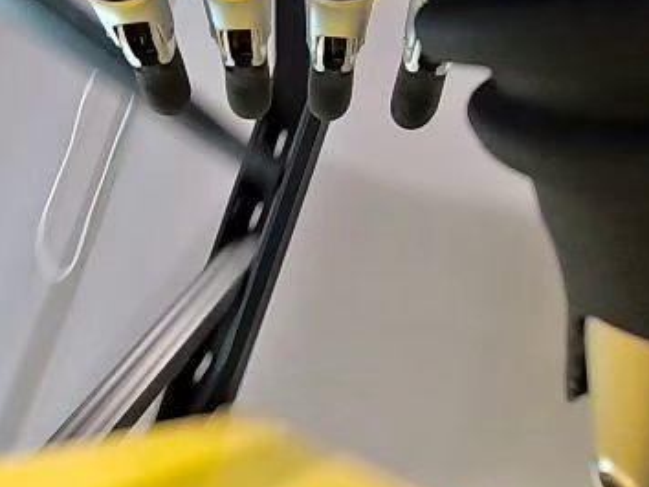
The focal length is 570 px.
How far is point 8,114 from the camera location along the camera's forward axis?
773 millimetres

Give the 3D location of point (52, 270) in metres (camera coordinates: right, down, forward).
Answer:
(-0.359, 0.035, 0.728)

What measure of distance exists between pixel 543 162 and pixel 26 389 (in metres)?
0.803

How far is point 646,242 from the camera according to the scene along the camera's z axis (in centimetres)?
6.6

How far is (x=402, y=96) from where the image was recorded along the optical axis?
18.8 cm

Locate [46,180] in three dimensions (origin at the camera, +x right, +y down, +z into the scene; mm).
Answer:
(-374, -85, 743)

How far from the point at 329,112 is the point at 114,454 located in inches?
5.61

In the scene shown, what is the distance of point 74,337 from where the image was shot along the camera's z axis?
2.319 ft

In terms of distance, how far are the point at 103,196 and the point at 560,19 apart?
727 mm

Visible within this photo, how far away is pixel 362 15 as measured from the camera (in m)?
0.162

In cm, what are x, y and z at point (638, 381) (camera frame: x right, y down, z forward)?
(4.1, 1.8, 7.9)

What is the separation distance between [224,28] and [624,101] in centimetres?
13.2

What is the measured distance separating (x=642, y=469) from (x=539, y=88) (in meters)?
0.060

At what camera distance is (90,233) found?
715 millimetres

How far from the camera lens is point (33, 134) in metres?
0.756

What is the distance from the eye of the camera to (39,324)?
0.726 meters

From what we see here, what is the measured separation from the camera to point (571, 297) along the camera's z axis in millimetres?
80
